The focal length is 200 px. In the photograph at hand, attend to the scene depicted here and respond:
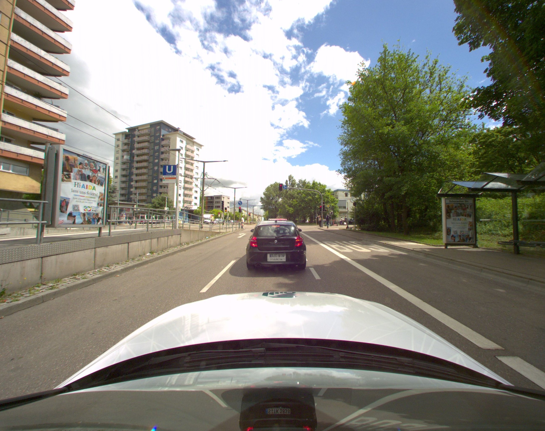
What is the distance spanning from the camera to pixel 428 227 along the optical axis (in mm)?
17212

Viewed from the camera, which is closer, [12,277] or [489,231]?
[12,277]

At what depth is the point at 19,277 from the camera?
3855mm

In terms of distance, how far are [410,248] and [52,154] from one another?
1170 centimetres

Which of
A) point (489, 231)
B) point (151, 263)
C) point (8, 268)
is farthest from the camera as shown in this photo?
point (489, 231)

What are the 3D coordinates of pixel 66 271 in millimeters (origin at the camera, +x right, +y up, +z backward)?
(-4860, -1297, -4719)

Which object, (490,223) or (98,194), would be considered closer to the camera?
(98,194)

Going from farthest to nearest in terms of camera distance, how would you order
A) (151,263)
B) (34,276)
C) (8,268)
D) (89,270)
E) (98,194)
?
(151,263)
(98,194)
(89,270)
(34,276)
(8,268)

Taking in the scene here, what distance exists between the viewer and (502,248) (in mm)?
9302

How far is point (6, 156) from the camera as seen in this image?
19913 mm

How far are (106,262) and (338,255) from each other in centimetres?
754

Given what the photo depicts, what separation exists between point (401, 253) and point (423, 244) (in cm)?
301

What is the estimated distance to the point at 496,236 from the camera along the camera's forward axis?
37.5 ft

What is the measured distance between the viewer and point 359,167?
56.5 ft

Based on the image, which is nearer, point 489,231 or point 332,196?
point 489,231

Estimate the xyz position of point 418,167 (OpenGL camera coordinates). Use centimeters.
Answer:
(955, 310, -1365)

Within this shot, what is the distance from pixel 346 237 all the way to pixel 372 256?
23.7 feet

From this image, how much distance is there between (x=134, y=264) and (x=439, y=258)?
984 centimetres

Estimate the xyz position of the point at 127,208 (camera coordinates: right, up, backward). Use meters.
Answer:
(-4.96, 0.19, -6.80)

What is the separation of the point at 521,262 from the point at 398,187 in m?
8.00

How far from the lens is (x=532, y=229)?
34.5 feet

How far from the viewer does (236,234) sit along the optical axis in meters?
18.3

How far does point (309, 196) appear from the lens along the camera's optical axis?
5639cm
